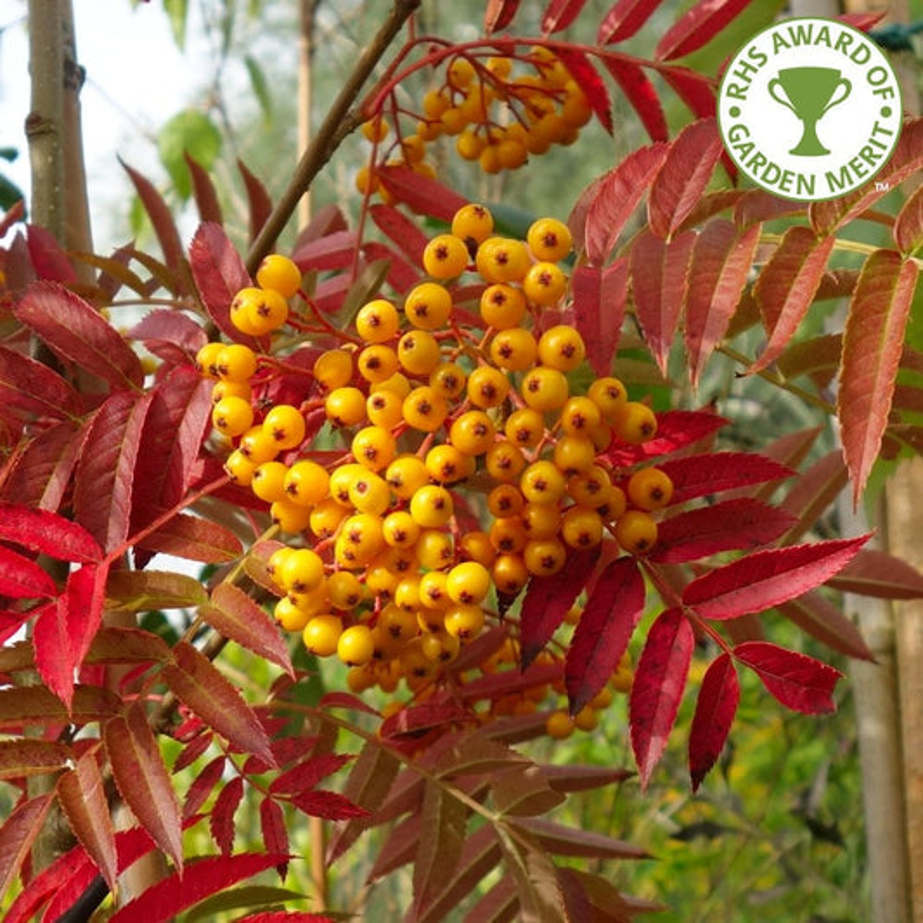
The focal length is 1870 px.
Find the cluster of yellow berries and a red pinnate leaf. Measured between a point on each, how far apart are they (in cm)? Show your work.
Cluster of yellow berries: at (437, 454), depth ≈ 46.1 cm
Red pinnate leaf: at (873, 357), depth ≈ 43.4 cm
Difference in the image plane ≈ 10.4 cm
Depth difference = 46.1 - 43.4 = 2.7 cm
Straight-line distance = √(difference in the image plane² + depth difference²) = √(10.4² + 2.7²) = 10.7 cm
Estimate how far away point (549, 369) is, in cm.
46.5
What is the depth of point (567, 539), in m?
0.47
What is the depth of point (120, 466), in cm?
46.0
